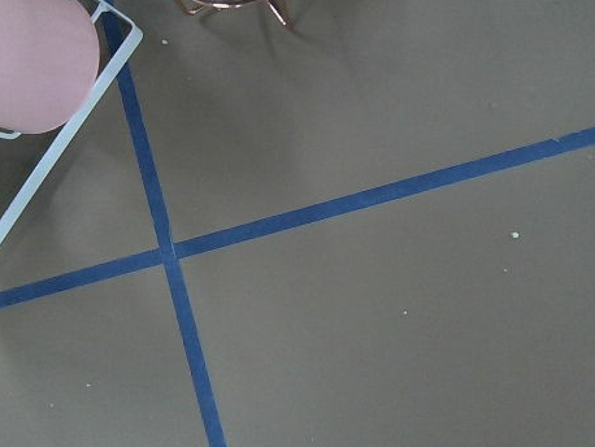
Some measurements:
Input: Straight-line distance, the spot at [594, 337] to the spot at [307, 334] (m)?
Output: Close to 0.158 metres.
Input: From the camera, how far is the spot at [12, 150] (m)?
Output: 0.369 metres, roughly.
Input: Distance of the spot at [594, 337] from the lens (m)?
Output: The depth is 0.336 metres.
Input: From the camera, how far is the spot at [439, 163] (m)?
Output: About 0.347 metres.
